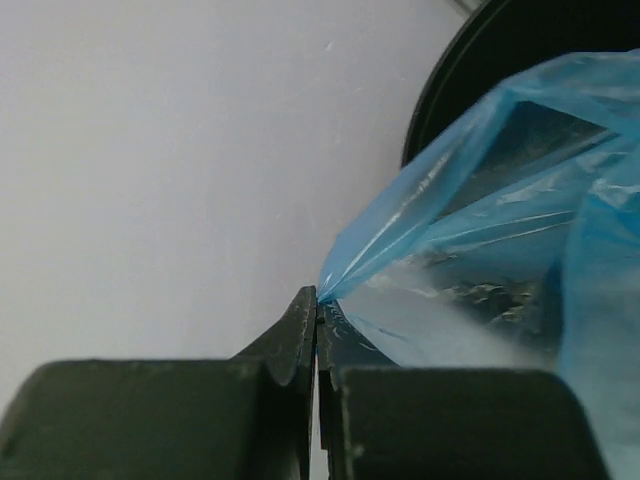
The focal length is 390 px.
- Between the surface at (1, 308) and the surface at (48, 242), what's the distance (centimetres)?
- 4.6 cm
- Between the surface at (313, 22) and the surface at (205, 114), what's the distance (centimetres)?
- 16.7 cm
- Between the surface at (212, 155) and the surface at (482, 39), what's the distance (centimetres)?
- 21.9 cm
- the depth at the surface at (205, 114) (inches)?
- 12.6 in
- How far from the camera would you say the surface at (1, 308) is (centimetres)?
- 23.2 cm
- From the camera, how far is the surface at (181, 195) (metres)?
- 0.302 m
